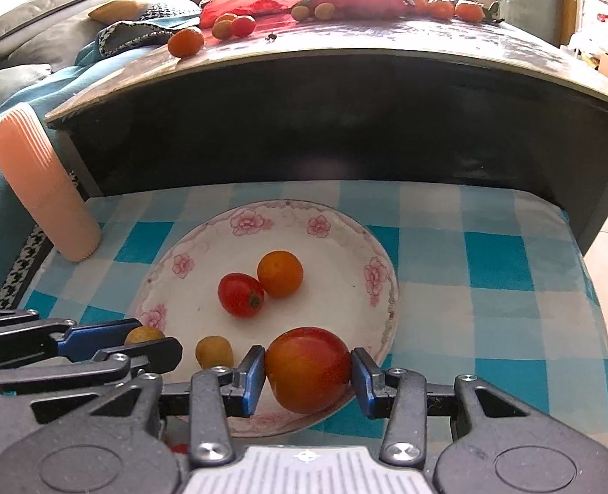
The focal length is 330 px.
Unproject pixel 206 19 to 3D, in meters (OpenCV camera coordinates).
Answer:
(-0.210, -0.504, 0.563)

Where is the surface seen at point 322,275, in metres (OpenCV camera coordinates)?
(0.013, 0.021, 0.237)

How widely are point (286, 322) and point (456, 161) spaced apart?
7.89 inches

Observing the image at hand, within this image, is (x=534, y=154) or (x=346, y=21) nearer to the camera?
(x=534, y=154)

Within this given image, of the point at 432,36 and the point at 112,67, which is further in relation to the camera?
the point at 112,67

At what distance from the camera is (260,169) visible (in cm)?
31.7

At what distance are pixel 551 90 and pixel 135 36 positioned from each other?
73.4 centimetres

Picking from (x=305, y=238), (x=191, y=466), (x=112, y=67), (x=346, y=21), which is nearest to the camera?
(x=191, y=466)

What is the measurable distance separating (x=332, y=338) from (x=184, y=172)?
0.275 metres

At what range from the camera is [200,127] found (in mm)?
284

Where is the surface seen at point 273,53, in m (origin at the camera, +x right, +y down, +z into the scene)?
(-0.022, -0.145, 0.212)

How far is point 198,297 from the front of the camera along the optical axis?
241mm

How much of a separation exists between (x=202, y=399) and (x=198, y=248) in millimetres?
196

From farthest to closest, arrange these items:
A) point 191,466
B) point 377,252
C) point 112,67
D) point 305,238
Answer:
1. point 112,67
2. point 305,238
3. point 377,252
4. point 191,466

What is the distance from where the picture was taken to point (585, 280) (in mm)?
198

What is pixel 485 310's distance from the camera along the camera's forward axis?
0.203 meters

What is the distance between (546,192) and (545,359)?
0.567 ft

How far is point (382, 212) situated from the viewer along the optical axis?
0.278 m

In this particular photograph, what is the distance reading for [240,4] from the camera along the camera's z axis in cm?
53.1

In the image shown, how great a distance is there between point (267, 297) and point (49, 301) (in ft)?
0.845

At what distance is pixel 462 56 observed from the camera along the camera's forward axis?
0.593ft

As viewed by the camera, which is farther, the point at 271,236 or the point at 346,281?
the point at 271,236

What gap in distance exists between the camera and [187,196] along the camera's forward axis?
344 millimetres
